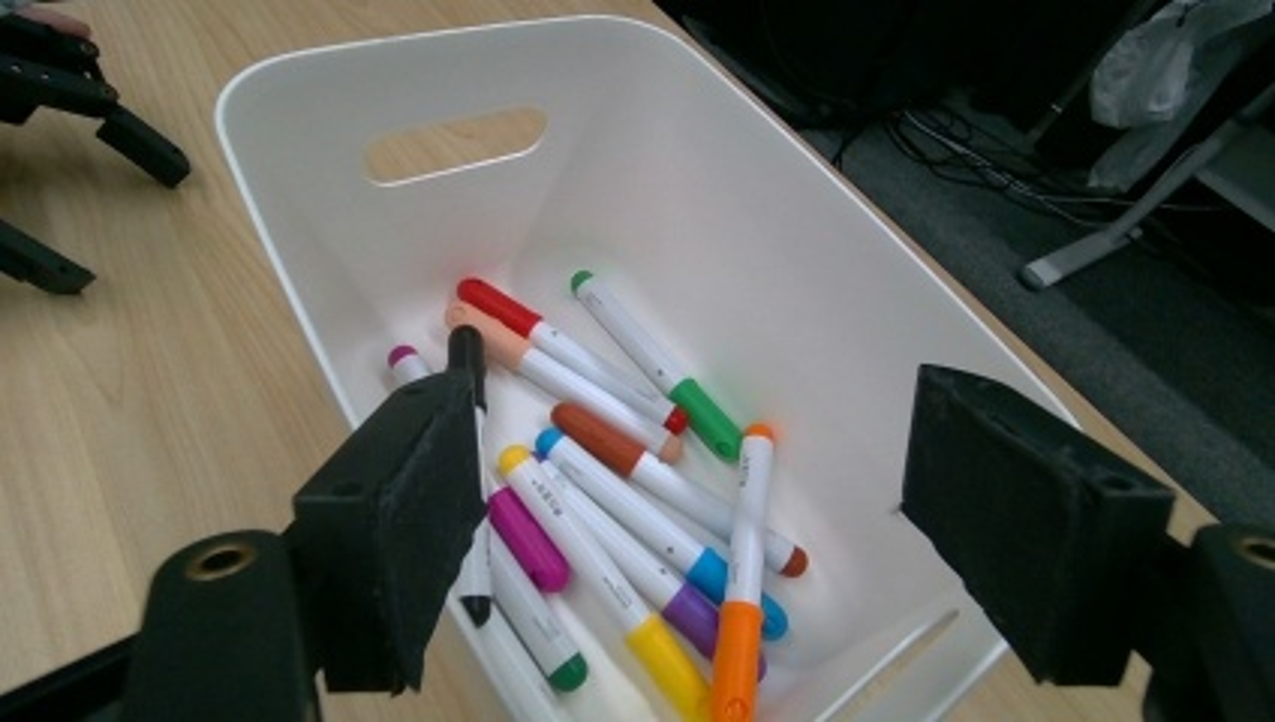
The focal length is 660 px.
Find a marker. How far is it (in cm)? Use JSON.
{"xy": [714, 428], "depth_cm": 32.1}
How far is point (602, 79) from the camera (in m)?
0.285
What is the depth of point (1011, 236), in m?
1.654
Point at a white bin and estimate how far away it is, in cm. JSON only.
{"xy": [666, 194], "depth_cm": 30.9}
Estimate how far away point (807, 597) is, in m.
0.297
